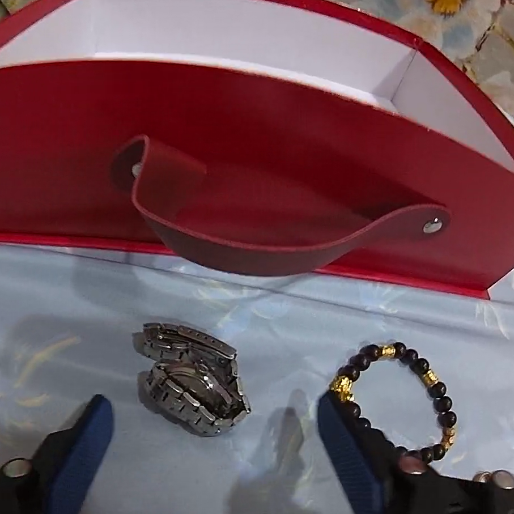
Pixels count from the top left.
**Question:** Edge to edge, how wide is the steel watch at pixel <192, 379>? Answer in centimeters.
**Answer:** 3.5cm

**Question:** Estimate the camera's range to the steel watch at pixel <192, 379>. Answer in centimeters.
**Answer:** 11.9cm

